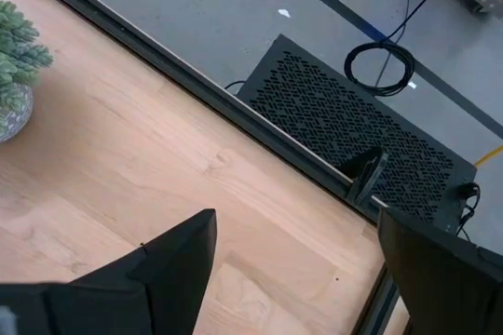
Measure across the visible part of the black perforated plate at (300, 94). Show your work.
Actual span ≈ 58.9 cm
Opposite edges: (258, 66), (462, 207)
Span in the image = √((462 - 258)² + (207 - 66)²) = 248 px
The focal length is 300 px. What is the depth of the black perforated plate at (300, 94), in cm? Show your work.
Depth = focal length · actual span / span in the image = 300 · 58.9 / 248 = 71.2 cm
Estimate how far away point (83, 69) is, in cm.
32.5
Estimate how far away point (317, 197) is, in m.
0.352
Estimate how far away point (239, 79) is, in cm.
129.6
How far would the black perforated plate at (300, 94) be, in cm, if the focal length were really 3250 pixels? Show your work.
Depth = focal length · actual span / span in the image = 3250 · 58.9 / 248 = 771.9 cm
